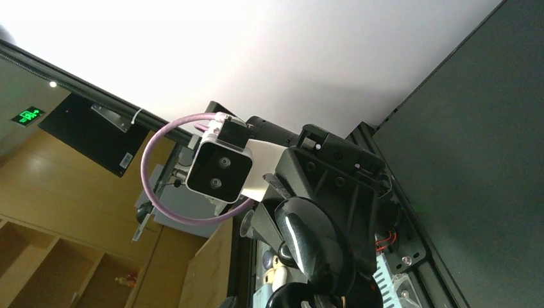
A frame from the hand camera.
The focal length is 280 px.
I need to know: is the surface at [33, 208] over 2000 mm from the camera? Yes
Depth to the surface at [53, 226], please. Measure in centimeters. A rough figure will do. 305 cm
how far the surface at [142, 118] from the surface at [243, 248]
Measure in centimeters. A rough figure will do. 220 cm
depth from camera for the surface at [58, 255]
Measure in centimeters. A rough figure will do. 297 cm
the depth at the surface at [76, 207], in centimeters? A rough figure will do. 324 cm
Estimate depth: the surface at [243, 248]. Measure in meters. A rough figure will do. 2.67 m
